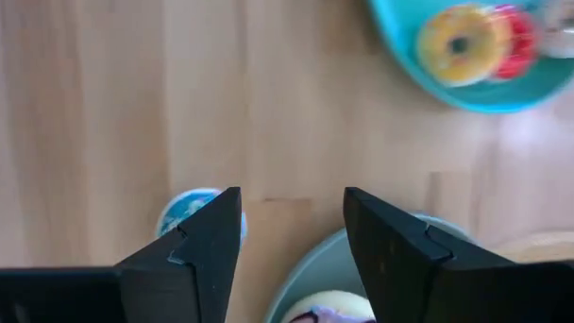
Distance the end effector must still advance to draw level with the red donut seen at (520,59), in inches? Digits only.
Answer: 4.6
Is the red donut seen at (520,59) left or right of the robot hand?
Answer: right
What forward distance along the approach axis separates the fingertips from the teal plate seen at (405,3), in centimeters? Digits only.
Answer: 12.2
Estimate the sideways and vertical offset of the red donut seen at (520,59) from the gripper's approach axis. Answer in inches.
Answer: right: 6.1; up: 1.6
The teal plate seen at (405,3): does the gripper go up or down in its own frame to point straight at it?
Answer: up
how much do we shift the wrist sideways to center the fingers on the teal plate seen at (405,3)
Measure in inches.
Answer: right: 3.0
